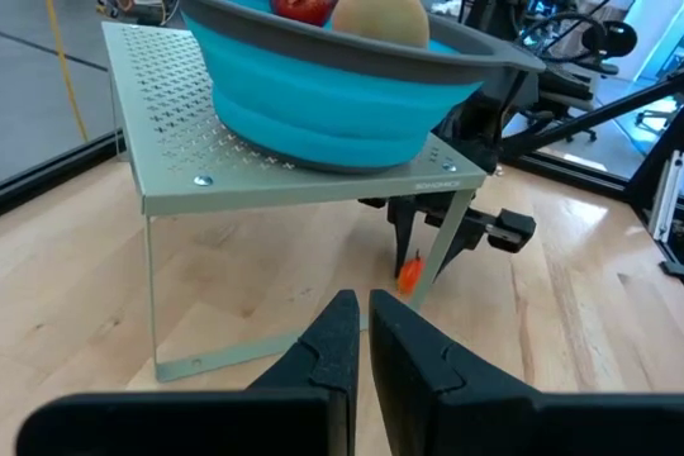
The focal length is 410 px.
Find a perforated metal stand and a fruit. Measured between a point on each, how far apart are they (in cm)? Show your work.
Perforated metal stand: at (202, 172), depth ≈ 21.7 cm
Fruit: at (390, 20), depth ≈ 20.9 cm
Gap across the image ≈ 12.5 cm
Depth gap = 21.7 − 20.9 = 0.8 cm
Straight-line distance = √(gap across the image² + depth gap²) = √(12.5² + 0.8²) = 12.5 cm
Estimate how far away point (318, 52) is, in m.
0.17
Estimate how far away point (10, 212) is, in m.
0.38
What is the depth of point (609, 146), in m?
3.92
